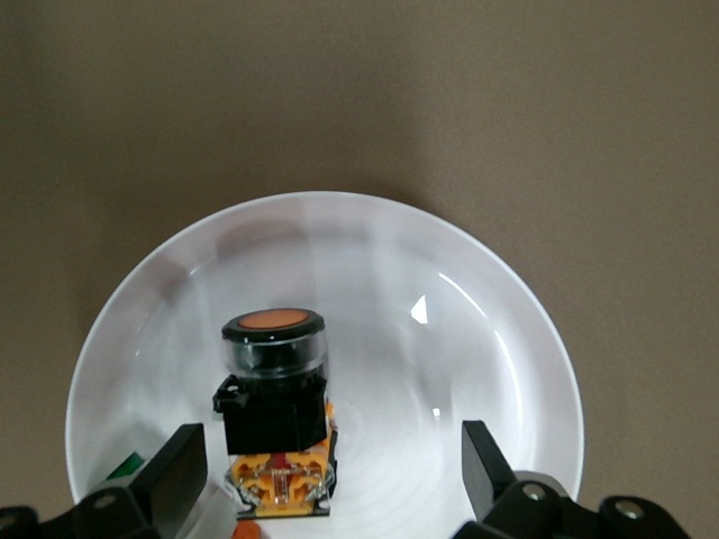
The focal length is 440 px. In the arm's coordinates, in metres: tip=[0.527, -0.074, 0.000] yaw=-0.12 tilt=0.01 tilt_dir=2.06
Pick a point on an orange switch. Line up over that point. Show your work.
Orange switch: at (273, 421)
Where the gripper would land: (333, 429)
Offset right in the image ≈ -0.018 m
Offset up in the image ≈ 0.014 m
Image right, in the arm's axes = (cos(yaw), sin(yaw)) = (cos(-0.12), sin(-0.12)) = (0.993, -0.120)
Image up, in the arm's axes = (-sin(yaw), cos(yaw)) = (0.120, 0.993)
Move = offset right * image right + offset up * image up = -0.018 * (0.993, -0.120) + 0.014 * (0.120, 0.993) = (-0.016, 0.016) m
Target = tip + move = (0.527, -0.074) + (-0.016, 0.016) = (0.511, -0.058) m
Distance to move = sqrt((-0.016)^2 + 0.016^2) = 0.023 m
Lined up before moving (within 0.02 m)? 0.023 >= 0.02, so no
